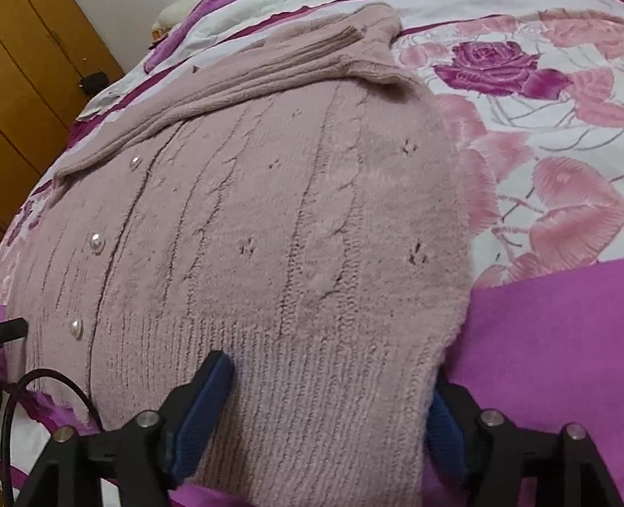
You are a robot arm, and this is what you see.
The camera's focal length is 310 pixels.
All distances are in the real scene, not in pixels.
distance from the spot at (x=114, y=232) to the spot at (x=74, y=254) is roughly fifty-nine millimetres
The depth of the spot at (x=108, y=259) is one hundred sixty-six millimetres.
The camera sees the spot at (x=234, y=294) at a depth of one hundred twenty-one millimetres.
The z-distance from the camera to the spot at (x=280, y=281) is one hundred seventeen millimetres.
